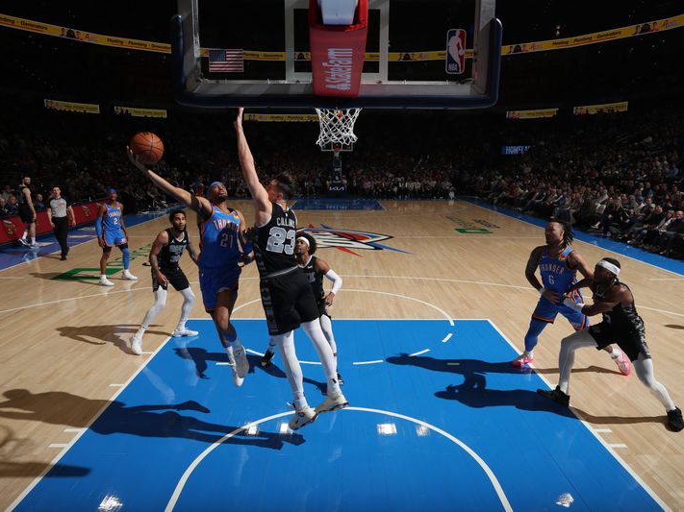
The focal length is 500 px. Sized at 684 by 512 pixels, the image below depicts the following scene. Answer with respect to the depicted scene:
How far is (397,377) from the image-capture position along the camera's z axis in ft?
18.5

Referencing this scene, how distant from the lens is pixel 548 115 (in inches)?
1363

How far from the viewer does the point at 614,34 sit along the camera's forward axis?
27.4m

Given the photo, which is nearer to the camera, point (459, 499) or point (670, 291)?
point (459, 499)

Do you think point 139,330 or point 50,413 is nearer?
point 50,413

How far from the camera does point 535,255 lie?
5.65 metres

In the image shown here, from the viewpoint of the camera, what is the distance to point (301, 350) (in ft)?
21.0

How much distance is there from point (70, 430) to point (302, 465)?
86.6 inches

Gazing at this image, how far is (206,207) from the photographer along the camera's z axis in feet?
15.9

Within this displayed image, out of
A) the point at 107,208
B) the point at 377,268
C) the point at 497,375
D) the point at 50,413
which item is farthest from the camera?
the point at 377,268

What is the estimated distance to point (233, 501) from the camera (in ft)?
11.7

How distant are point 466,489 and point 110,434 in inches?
121

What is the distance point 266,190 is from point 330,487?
2413 mm

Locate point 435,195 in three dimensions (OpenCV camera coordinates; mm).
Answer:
(5728, -3723, 30684)

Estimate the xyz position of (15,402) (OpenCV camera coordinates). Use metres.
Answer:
(-3.30, 1.49, 5.00)

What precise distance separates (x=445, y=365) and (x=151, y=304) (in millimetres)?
5143

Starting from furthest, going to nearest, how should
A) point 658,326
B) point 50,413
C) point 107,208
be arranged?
point 107,208
point 658,326
point 50,413

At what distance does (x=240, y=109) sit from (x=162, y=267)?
9.53 ft

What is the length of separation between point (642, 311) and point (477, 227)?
10.2m

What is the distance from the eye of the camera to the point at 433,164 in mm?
35491

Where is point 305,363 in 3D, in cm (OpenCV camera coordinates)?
(-44, 129, 597)

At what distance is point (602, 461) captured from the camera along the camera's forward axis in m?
4.09
